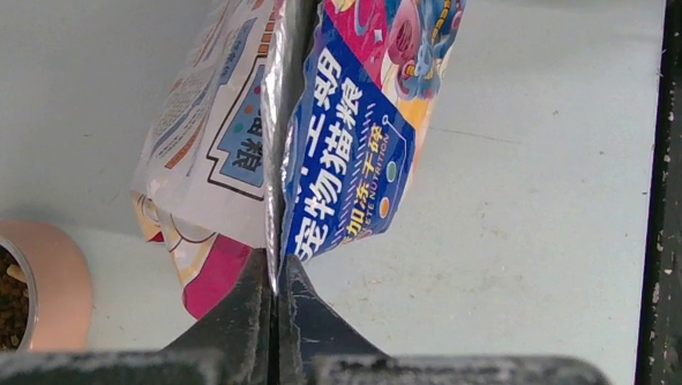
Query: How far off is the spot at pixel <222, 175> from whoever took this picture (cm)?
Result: 17.6 cm
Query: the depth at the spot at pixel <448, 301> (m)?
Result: 0.386 m
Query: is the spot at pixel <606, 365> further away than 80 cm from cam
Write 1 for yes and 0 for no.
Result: 0
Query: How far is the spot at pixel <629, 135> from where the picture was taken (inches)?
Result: 15.9 in
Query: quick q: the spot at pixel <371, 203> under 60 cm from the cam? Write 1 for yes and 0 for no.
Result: 1
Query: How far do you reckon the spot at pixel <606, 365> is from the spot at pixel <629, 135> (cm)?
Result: 17.3 cm
